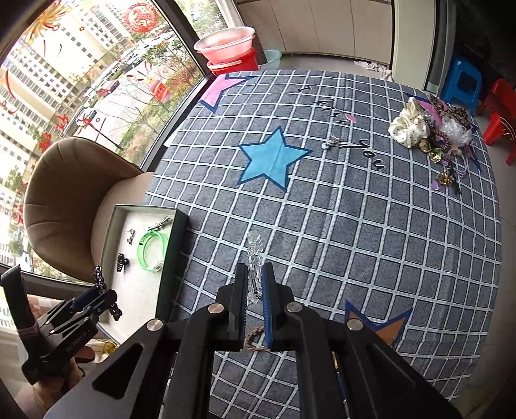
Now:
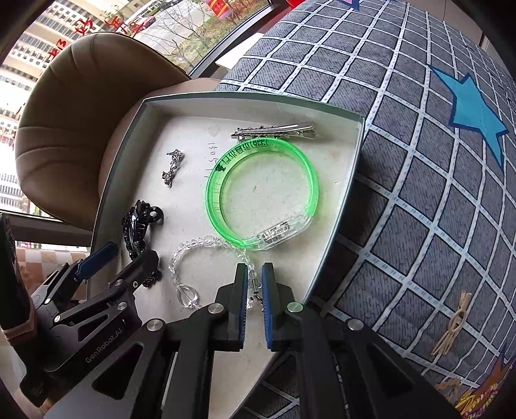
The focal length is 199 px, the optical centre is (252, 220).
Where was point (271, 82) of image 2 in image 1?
[163, 191]
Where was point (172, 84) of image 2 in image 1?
[130, 177]
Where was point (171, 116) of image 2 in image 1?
[129, 211]
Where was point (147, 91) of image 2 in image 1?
[116, 181]
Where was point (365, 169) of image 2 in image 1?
[190, 225]
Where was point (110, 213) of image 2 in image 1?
[106, 259]
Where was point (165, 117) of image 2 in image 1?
[126, 212]
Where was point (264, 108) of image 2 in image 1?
[155, 210]
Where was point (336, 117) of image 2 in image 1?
[172, 210]
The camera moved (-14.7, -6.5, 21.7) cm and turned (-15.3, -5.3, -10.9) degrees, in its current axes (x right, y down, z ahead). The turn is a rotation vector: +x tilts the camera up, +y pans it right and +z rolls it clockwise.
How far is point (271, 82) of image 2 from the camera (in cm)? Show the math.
Match in image 1: (163, 191)
Lens distortion: too large to triangulate
Depth ≈ 15.0 cm
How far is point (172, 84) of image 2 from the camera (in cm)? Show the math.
Match in image 1: (130, 177)
Lens distortion: too large to triangulate
Depth ≈ 39.7 cm
